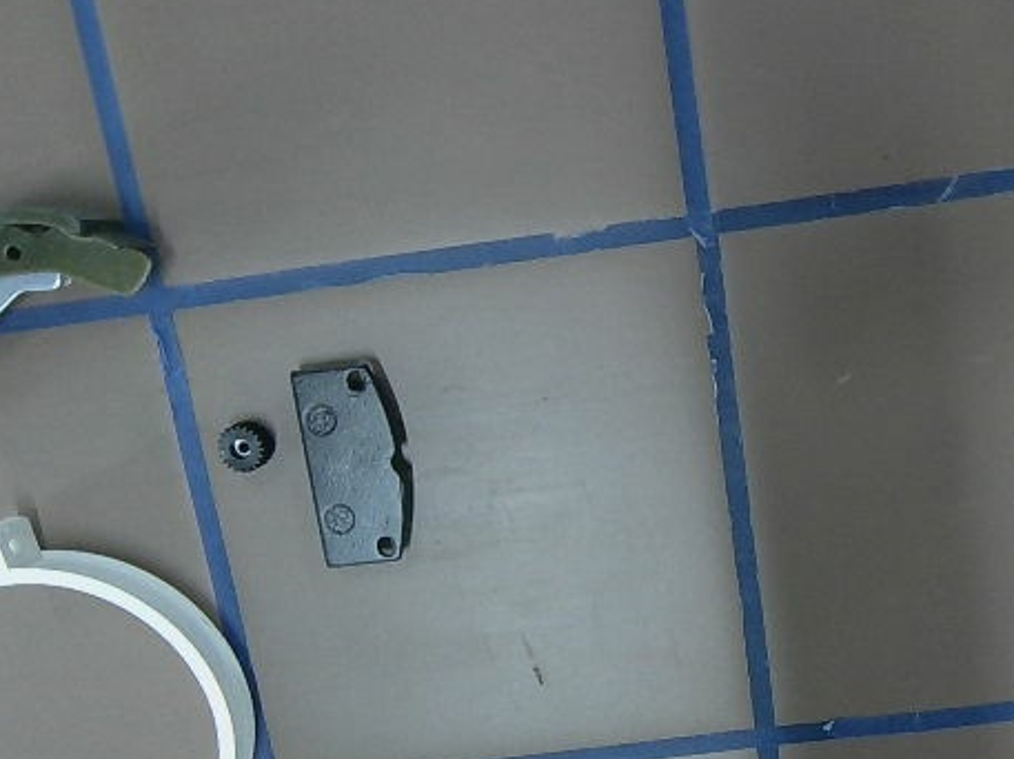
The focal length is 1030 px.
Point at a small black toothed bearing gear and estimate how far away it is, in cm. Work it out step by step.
Position in the image: (245, 444)
Endpoints: (218, 446), (274, 446)
Apparent size = 274 - 218 = 56 px
True size ≈ 2.3 cm
Depth = focal length · true size / apparent size = 1030 · 2.3 / 56 = 42.3 cm
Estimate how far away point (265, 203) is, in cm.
43.8
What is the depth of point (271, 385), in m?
0.456
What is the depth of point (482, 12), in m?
0.419
